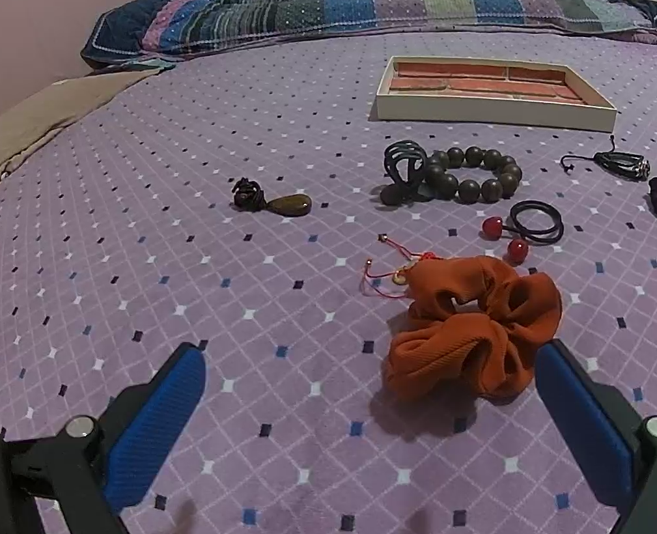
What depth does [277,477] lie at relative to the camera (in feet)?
0.602

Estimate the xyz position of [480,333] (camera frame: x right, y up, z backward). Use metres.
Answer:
(0.064, -0.030, -0.163)

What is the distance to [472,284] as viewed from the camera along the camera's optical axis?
200 mm

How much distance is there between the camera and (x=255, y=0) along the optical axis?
132.5cm

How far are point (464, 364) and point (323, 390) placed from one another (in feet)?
0.266

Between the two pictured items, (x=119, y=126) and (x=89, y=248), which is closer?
(x=89, y=248)

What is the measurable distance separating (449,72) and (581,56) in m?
0.456

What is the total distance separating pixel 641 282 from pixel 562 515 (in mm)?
172

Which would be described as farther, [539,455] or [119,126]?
[119,126]

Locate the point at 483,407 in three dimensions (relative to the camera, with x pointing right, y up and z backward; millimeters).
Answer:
(79, -76, -191)

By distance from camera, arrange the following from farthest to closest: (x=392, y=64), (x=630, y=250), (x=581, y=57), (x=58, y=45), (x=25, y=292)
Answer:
(x=58, y=45)
(x=581, y=57)
(x=392, y=64)
(x=25, y=292)
(x=630, y=250)

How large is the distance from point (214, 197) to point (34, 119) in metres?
0.781

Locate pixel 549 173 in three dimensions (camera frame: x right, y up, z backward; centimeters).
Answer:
(21.7, 8.9, -34.3)

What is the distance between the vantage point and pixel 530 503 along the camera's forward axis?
150 millimetres

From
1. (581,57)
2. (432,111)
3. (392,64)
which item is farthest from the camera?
(581,57)

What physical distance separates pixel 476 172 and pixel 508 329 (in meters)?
0.221

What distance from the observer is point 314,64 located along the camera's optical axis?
0.812 meters

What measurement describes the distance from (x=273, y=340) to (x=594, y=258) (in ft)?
0.754

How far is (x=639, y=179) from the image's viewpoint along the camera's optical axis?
31.8 centimetres

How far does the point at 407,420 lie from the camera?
19.5 cm

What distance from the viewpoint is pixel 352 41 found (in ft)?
3.345

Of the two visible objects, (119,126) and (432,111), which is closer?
(432,111)

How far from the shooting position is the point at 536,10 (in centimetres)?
98.9
